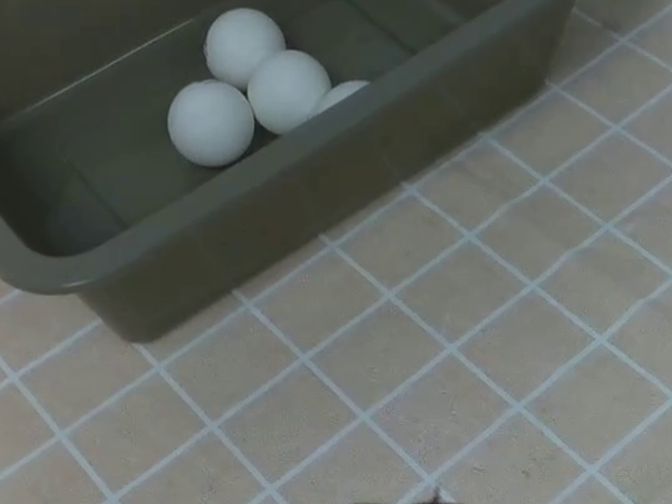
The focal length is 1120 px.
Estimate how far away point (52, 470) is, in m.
0.45
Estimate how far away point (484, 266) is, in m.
0.49
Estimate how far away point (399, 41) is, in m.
0.58
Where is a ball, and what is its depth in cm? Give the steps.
Location: (210, 125)
Edge pixels: (167, 123), (253, 123)
Size in the image = 253 − 167 = 86 px
True size ≈ 3.9 cm
Distance from the camera = focal length × true size / size in the image = 1120 × 3.9 / 86 = 50.8 cm
